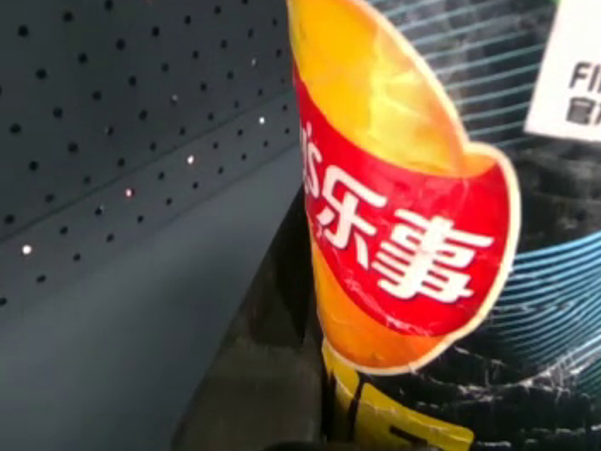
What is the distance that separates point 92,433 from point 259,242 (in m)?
0.170

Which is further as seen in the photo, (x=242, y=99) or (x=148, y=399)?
(x=242, y=99)

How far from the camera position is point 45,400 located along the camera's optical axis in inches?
13.54

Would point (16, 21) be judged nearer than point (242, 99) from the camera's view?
Yes

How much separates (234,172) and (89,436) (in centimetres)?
22.9

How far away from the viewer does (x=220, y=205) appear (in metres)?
0.466

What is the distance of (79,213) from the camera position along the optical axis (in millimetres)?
388

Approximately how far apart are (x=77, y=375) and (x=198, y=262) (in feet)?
0.353

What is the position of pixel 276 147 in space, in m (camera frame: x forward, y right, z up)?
(0.500, -0.019, 0.069)

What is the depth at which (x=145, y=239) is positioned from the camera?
0.438 m

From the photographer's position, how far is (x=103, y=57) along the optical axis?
0.351m

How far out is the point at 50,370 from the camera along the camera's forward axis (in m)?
0.359

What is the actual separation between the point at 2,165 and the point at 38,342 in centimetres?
11.4

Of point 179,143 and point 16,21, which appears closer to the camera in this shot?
point 16,21

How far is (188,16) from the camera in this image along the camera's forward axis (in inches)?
15.04

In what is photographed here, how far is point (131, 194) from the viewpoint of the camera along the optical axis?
413 mm

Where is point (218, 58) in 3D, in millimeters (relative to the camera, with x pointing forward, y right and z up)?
(412, -58, 121)
